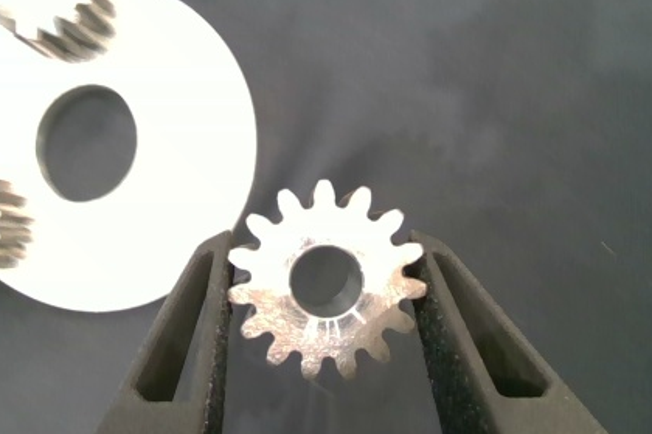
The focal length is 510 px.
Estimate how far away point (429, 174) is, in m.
0.197
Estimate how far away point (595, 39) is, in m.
0.187
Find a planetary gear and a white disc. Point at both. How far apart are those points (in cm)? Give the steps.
Planetary gear: at (59, 20), depth ≈ 18.6 cm
White disc: at (115, 244), depth ≈ 20.3 cm
Offset in the image plane ≈ 8.4 cm
Depth offset = 20.3 − 18.6 = 1.7 cm
Total distance = √(offset in the image plane² + depth offset²) = √(8.4² + 1.7²) = 8.6 cm
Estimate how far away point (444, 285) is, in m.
0.098
